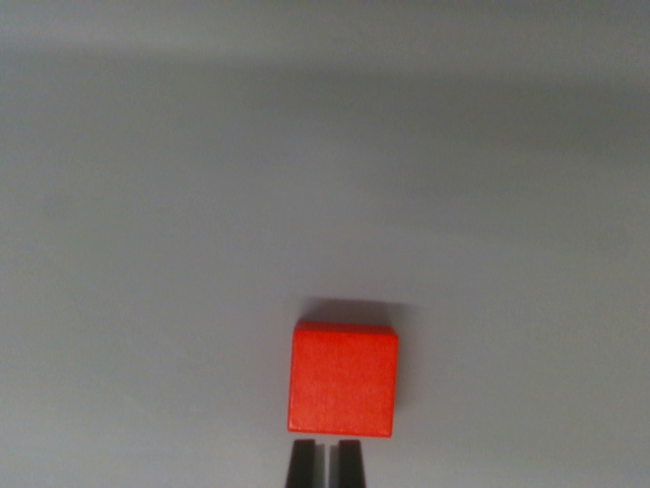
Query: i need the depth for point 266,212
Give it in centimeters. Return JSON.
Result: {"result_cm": 27.3}
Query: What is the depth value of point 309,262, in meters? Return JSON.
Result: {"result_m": 0.275}
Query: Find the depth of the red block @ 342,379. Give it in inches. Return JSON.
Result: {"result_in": 10.2}
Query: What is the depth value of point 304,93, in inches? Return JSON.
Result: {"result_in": 10.6}
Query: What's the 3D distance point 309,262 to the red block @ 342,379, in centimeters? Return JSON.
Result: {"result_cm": 5.3}
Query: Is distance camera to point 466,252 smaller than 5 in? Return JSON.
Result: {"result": false}
